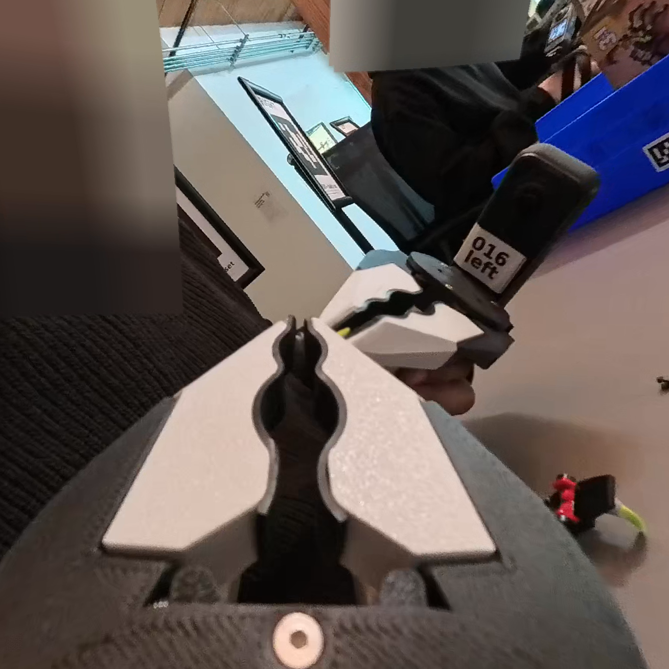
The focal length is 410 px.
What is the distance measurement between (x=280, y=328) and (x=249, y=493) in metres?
0.059

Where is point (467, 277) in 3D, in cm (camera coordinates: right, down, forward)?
(8.6, -3.6, 28.4)

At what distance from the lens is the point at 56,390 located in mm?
196

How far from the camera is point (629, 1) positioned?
1.485 feet

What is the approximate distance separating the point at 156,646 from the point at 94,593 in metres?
0.015

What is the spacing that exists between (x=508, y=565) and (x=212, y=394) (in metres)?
0.066

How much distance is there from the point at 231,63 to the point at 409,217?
4160 mm

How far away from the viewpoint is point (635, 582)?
0.539 ft

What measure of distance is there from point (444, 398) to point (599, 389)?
0.326 feet

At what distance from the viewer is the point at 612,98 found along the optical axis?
0.403m

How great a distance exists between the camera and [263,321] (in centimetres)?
35.3

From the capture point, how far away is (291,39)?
5.188 m

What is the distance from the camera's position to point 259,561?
0.656 feet

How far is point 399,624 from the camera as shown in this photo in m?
0.050

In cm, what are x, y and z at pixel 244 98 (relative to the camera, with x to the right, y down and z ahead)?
(-95.8, -240.6, 432.8)

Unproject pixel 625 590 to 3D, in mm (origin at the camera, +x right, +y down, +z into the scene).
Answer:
(111, 100, 164)

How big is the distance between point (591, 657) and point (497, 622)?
0.011 m

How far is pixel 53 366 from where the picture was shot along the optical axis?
19.9 cm
